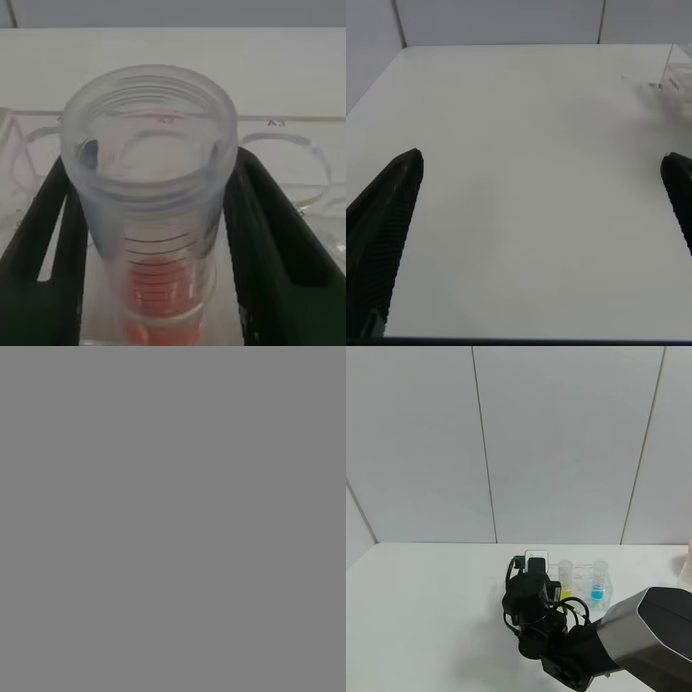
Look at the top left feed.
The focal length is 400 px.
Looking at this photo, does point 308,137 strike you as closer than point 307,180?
No

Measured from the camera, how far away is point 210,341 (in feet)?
0.528

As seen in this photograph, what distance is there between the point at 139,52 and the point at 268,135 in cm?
11.7

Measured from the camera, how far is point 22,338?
6.2 centimetres

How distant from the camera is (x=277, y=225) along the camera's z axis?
0.291ft

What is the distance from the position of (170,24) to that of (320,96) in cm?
12.3

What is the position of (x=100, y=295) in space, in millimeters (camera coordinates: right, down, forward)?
(-31, 53, 169)

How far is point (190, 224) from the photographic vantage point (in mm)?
99

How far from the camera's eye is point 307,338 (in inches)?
2.61

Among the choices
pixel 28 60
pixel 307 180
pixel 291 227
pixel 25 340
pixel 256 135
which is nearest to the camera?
pixel 25 340

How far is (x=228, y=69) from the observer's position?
0.285 metres

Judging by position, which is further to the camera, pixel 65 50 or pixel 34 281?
pixel 65 50

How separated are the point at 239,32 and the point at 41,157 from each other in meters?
0.182

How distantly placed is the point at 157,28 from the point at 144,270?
249 mm

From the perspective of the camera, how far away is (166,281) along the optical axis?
113mm

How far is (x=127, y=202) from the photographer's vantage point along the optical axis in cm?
9.2

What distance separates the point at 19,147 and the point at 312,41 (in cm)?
22.3

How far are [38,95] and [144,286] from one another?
0.188m

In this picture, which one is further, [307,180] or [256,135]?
[256,135]

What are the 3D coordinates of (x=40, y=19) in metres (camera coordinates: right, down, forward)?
(-0.105, -0.121, 0.304)

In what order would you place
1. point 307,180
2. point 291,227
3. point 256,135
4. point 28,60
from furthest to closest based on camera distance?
1. point 28,60
2. point 256,135
3. point 307,180
4. point 291,227

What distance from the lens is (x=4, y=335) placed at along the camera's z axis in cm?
6.2

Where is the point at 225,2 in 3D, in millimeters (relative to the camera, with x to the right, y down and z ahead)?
(38, -124, 300)
